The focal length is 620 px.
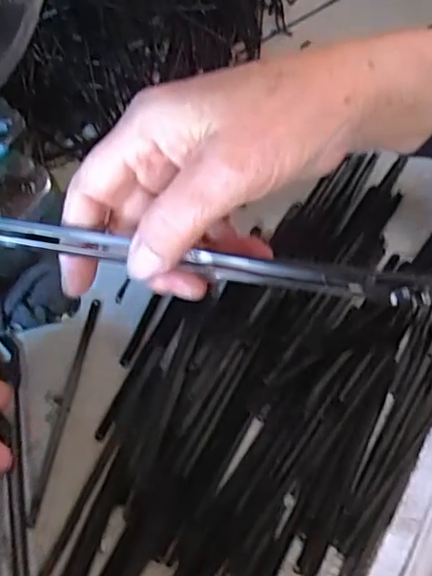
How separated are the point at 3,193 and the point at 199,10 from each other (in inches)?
7.06

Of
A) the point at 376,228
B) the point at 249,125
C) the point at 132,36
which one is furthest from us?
the point at 132,36

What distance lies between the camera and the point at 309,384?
0.829 ft

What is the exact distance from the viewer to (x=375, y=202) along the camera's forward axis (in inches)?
12.02

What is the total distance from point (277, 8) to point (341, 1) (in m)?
0.041

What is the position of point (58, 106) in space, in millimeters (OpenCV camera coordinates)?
(-89, -102, 353)

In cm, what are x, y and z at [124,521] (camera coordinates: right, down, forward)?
(-3.4, 8.8, 23.4)

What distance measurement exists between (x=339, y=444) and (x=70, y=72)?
0.249 meters

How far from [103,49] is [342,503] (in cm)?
27.7

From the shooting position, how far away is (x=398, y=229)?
0.971 ft

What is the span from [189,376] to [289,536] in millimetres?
74

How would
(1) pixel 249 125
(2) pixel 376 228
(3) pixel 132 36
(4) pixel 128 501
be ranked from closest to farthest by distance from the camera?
(1) pixel 249 125 < (4) pixel 128 501 < (2) pixel 376 228 < (3) pixel 132 36

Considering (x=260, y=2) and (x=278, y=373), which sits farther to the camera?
(x=260, y=2)

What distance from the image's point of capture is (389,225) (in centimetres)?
29.8

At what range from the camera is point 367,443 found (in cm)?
24.3

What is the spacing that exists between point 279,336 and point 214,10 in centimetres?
22.3

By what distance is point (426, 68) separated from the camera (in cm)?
23.2

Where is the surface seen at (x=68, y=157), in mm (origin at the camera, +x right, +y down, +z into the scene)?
(-80, -70, 338)

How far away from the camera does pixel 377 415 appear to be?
0.248 metres

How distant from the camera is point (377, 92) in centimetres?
22.7

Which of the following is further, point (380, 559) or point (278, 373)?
point (278, 373)

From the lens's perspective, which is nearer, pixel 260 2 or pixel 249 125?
pixel 249 125

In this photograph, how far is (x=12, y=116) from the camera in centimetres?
31.2
